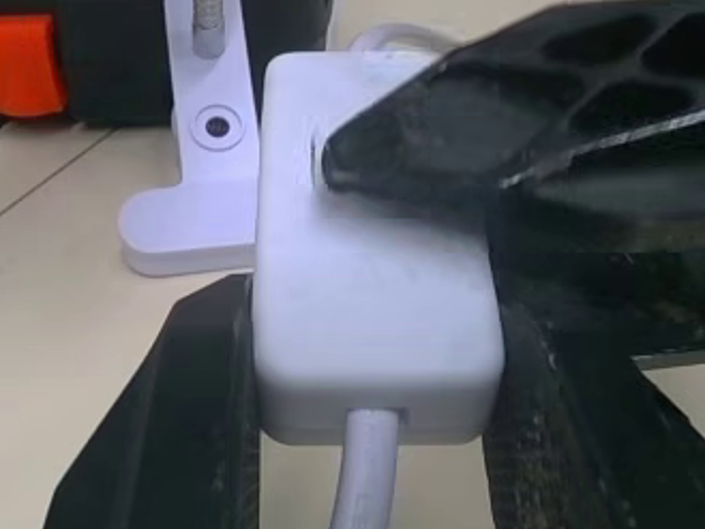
Operator: How far does pixel (603, 431) lie from the point of view of this shot? Give it in millimetres. Number only.
Robot: 67
Operator: Depth check: is pixel (67, 198) in front of the small white switch at (371, 266) from the camera's point of view?
Robot: no
Operator: the camera and pixel (41, 245) less than 200 millimeters apart?
Robot: no
Operator: What is the Euclidean distance between pixel (468, 307) and the small white switch at (371, 266)? Give it in millimetres. Number only.
Robot: 10
Operator: In this picture, how far from the camera is pixel (468, 307)? Give it in millimetres. Number only.
Robot: 82
